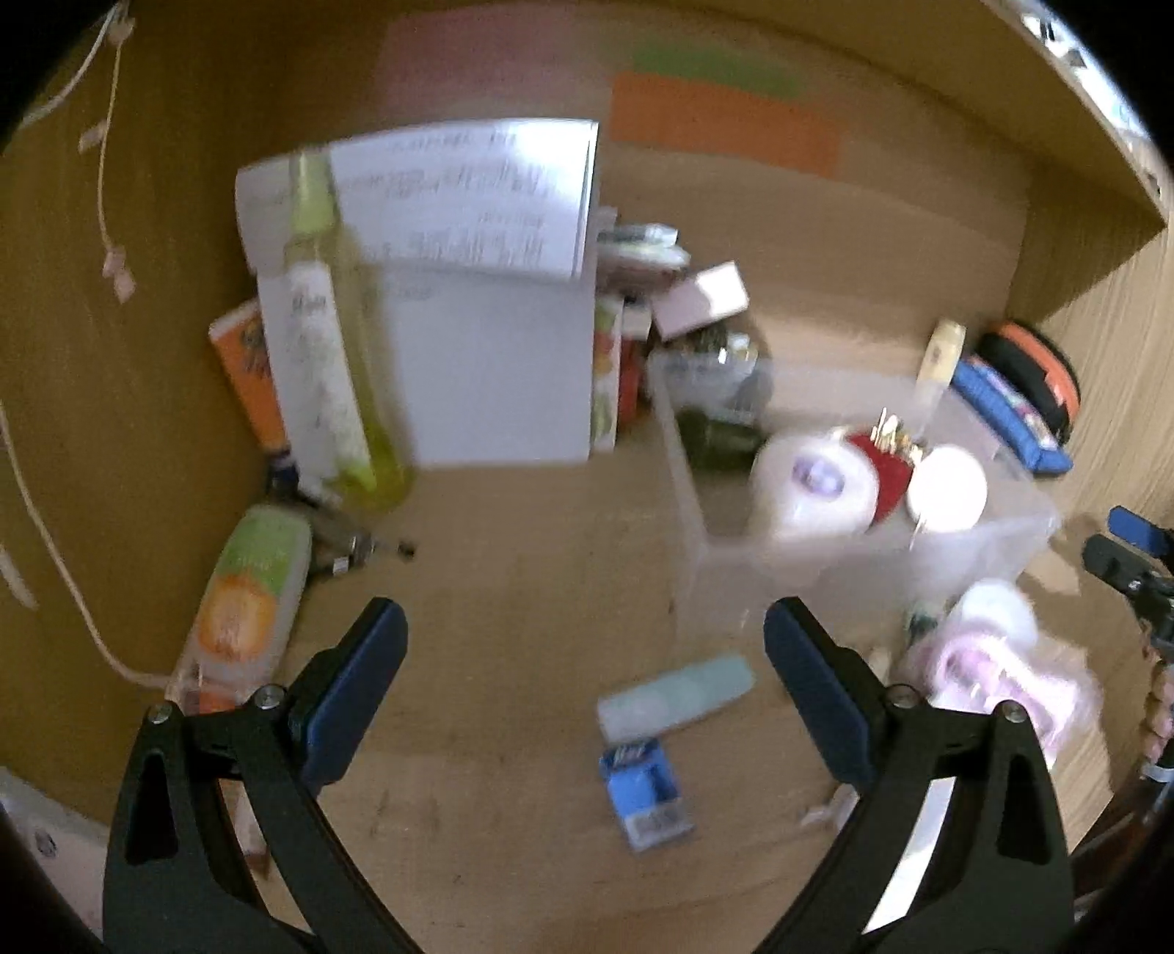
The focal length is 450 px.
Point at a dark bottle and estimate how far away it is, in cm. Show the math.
Location: (716, 441)
Edges: (710, 472), (722, 421)
Size in pixels = √((722 - 710)² + (472 - 421)²) = 52 px
Physical size ≈ 3.4 cm
Distance from the camera = focal length · physical size / size in pixels = 450 · 3.4 / 52 = 29.4 cm
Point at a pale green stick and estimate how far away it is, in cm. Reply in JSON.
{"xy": [676, 698], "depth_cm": 17.2}
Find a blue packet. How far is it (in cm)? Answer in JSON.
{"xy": [646, 797], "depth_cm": 14.3}
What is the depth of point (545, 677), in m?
0.19
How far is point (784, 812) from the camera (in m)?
0.14
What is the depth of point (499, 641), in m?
0.21
